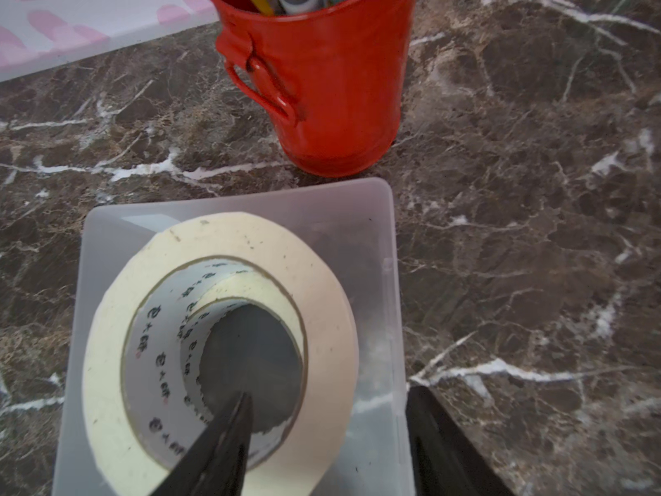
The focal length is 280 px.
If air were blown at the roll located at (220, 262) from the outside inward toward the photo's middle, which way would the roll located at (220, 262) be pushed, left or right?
right

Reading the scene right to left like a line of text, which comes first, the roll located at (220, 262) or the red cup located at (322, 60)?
the red cup

